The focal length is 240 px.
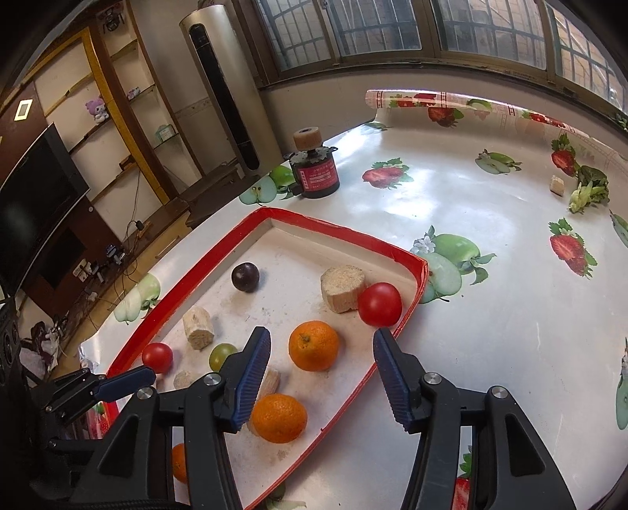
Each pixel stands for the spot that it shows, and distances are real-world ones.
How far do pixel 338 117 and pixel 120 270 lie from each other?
1837 mm

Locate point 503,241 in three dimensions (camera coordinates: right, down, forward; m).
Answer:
(0.187, -0.029, 0.193)

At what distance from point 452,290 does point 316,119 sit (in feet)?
5.73

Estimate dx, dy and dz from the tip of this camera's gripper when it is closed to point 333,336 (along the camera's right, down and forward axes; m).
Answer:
(0.008, 0.008, 0.030)

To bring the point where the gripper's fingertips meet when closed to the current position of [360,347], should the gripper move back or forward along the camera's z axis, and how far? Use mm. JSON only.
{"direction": "forward", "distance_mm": 41}

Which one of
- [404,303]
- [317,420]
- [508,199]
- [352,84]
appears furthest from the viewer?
[352,84]

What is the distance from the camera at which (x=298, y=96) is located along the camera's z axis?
1442 millimetres

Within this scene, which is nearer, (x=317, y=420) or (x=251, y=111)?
(x=317, y=420)

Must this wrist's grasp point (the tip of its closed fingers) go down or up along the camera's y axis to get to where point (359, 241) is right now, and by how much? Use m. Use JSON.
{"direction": "up", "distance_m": 0.062}

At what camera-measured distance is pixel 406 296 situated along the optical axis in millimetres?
185

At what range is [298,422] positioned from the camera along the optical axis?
12.4 centimetres

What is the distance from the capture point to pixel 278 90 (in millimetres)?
1491

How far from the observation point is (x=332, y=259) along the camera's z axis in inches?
9.16

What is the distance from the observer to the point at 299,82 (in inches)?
52.57

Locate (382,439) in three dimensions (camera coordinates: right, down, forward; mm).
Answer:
(40, 109, 125)

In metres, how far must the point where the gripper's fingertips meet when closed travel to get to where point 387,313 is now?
0.05

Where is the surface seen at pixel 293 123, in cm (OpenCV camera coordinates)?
(-21.8, -118.3, 168.8)

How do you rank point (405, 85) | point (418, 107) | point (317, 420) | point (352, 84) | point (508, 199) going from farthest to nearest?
point (352, 84) > point (405, 85) > point (418, 107) > point (508, 199) > point (317, 420)

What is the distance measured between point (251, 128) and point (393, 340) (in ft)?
6.34

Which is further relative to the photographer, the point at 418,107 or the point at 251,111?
the point at 251,111

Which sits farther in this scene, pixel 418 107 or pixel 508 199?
pixel 418 107

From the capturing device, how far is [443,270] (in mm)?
195

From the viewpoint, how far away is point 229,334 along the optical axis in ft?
0.68

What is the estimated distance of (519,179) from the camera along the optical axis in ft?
0.81

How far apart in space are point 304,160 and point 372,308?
8.51 inches

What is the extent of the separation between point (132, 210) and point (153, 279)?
1873 millimetres

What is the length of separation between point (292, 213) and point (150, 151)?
187.3cm
